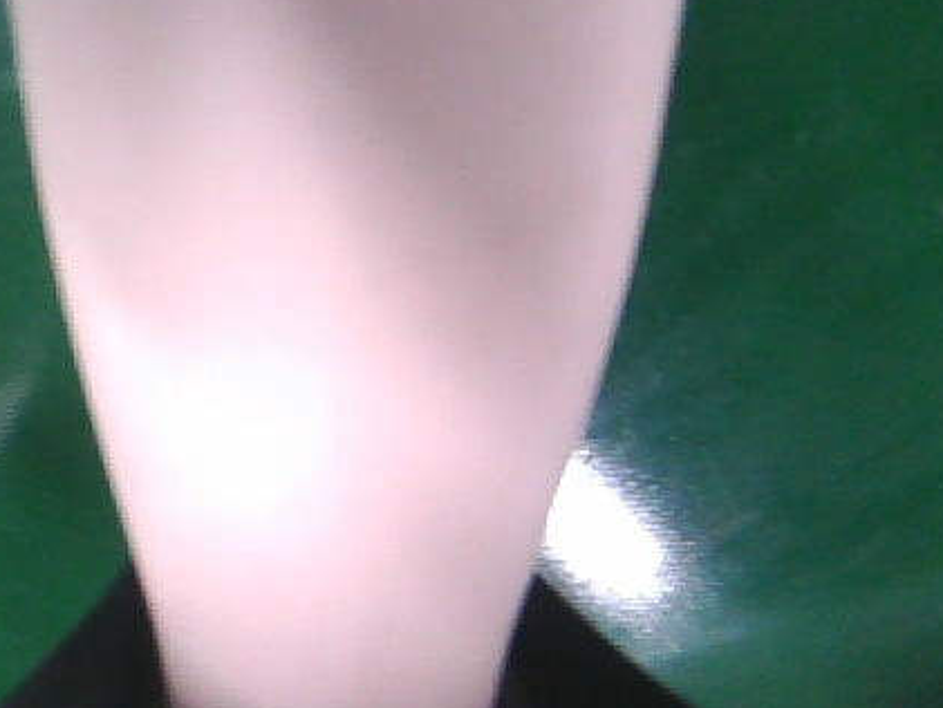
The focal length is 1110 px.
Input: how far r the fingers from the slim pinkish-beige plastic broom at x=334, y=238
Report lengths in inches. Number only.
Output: 2.3
